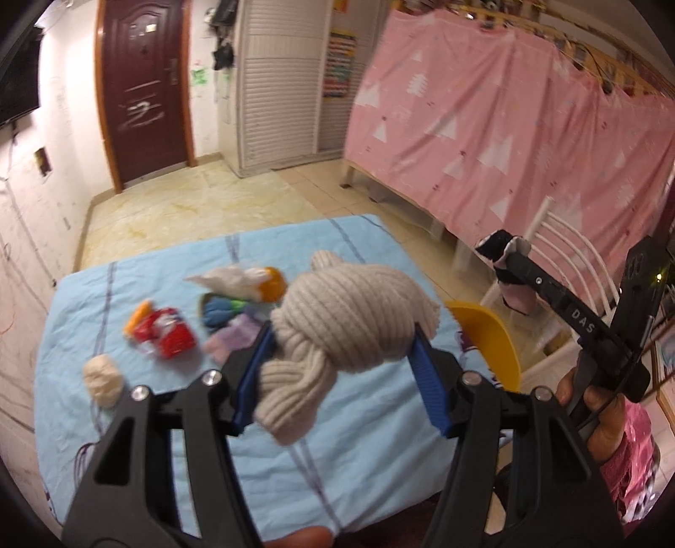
Give the depth of point (445, 407) relative to the camera. Reply in plain English.
The distance from the camera to point (445, 407) is 2.6 inches.
The louvred cabinet is how far from the camera? Reply in plain English.
The range from the camera to the louvred cabinet is 65.5 inches.
Checking: how far is the pink curtain at pixel (506, 126) from my camera right now? Reply in plain English.
The depth at the pink curtain at pixel (506, 126) is 40.0 inches.
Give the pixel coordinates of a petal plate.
This photo doesn't show any petal plate.
Of the two, point (253, 68) and point (510, 382), which is closest to the camera? Reply in plain English.
Point (253, 68) and point (510, 382) differ in depth, and the closer of them is point (510, 382).
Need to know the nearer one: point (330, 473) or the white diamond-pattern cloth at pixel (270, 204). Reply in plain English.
I can't answer that: there isn't a white diamond-pattern cloth in the photo.
